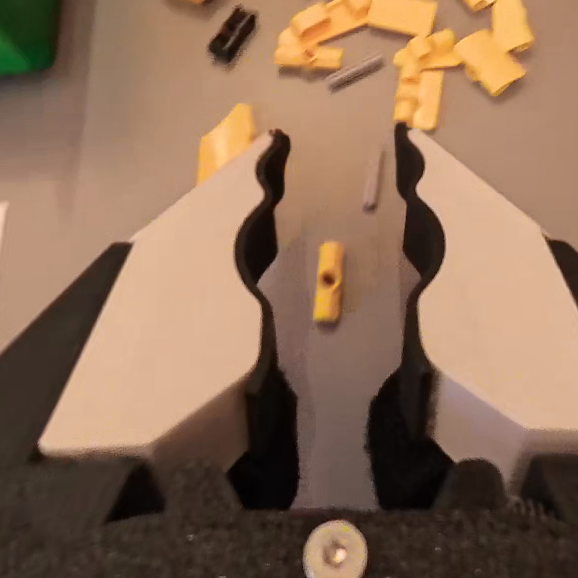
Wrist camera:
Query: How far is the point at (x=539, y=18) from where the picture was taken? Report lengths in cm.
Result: approximately 18.4 cm
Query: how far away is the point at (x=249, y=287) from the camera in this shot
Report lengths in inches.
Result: approximately 3.5 in
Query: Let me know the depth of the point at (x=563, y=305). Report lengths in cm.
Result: approximately 7.9 cm
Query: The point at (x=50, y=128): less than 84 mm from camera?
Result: nope
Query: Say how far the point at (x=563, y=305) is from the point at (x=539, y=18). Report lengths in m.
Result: approximately 0.160 m
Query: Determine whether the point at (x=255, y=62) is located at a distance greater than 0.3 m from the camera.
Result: nope
